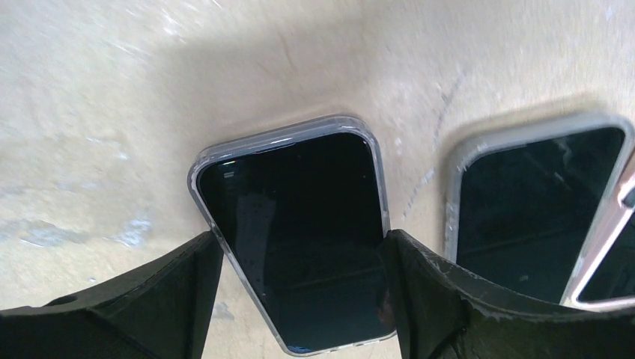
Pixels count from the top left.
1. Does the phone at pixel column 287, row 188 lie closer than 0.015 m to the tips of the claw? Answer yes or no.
No.
